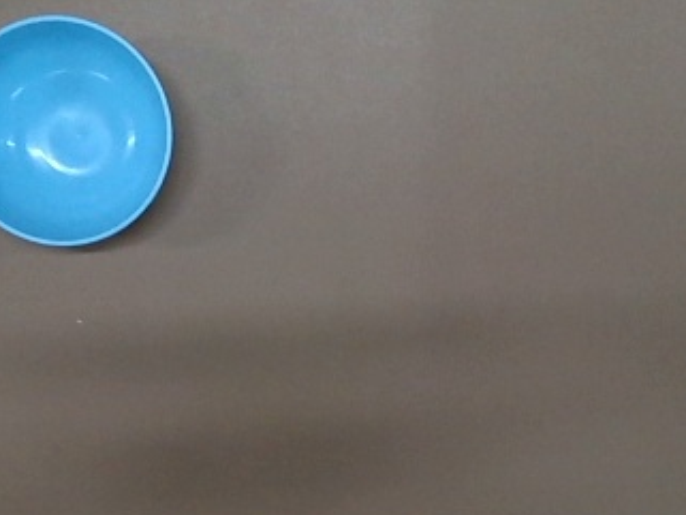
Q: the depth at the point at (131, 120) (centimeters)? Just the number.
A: 52.0
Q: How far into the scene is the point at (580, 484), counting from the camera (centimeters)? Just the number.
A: 60.1
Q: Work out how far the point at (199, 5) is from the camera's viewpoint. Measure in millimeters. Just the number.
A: 534
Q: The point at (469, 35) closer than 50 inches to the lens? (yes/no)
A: Yes
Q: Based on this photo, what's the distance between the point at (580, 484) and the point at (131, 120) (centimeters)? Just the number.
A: 40.1
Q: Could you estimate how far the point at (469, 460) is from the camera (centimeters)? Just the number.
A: 59.0
